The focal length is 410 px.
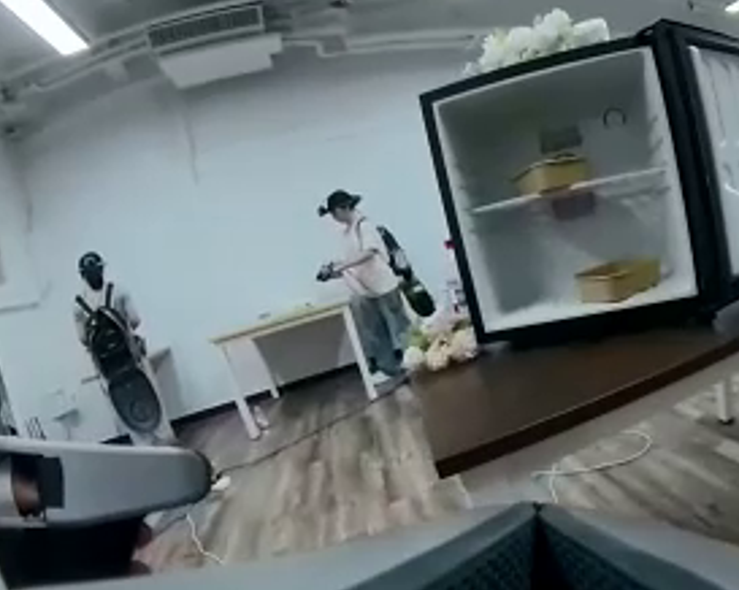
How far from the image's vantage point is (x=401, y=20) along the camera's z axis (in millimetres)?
3539

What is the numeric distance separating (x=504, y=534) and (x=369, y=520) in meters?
1.77

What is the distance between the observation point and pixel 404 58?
12.334ft

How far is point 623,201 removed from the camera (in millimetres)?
722

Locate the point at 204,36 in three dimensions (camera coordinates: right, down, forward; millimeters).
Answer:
(-1461, -2006, 3186)

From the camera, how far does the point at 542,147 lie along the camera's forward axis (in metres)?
0.79

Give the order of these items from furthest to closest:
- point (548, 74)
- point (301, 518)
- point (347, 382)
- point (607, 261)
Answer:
point (347, 382)
point (301, 518)
point (607, 261)
point (548, 74)

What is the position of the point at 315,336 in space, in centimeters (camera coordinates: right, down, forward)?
(-50.3, 38.2, 398.7)

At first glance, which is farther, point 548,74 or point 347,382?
point 347,382

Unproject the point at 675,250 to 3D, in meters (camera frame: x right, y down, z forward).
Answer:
(0.523, -0.087, 0.575)

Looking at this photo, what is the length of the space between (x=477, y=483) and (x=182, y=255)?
159.87 inches

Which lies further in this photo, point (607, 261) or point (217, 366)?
point (217, 366)

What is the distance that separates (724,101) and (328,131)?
12.228ft

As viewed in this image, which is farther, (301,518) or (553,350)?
(301,518)

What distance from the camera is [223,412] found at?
13.327ft

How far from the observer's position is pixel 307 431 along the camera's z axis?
291.7 centimetres

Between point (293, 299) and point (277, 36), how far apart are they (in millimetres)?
2247

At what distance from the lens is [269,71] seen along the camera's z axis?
387.2cm

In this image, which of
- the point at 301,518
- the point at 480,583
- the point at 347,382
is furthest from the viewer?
the point at 347,382

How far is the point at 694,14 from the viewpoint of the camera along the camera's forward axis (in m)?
3.11

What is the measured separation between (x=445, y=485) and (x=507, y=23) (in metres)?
3.99

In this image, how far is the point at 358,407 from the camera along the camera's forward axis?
305.5 cm

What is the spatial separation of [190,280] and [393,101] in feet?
8.11
